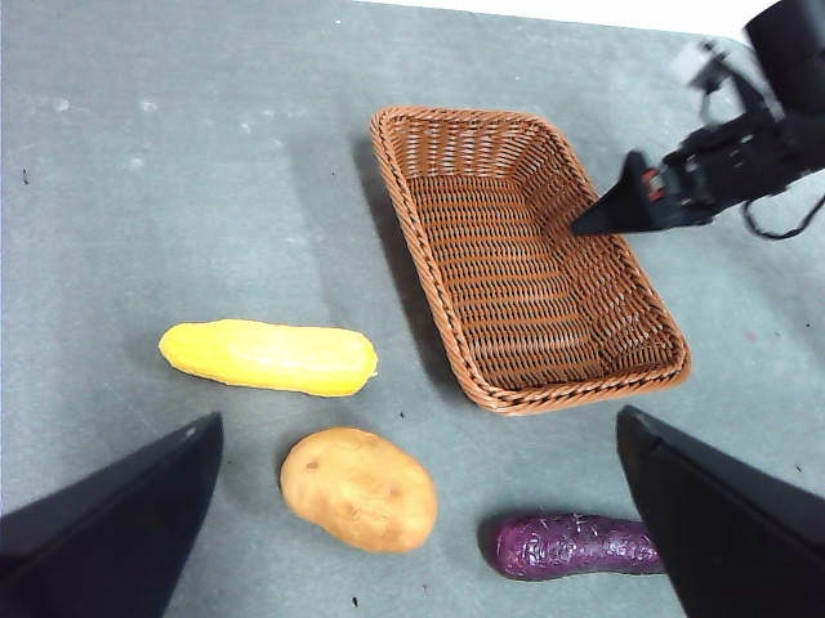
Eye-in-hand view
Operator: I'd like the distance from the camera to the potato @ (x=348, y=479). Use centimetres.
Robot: 32.2 cm
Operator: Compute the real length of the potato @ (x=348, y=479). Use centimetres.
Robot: 9.1 cm
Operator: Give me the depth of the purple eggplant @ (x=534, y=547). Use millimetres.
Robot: 350 mm
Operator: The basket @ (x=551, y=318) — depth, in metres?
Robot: 0.505 m
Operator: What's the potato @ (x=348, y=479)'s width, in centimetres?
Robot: 5.9 cm
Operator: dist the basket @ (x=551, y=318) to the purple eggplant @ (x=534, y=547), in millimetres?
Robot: 210 mm
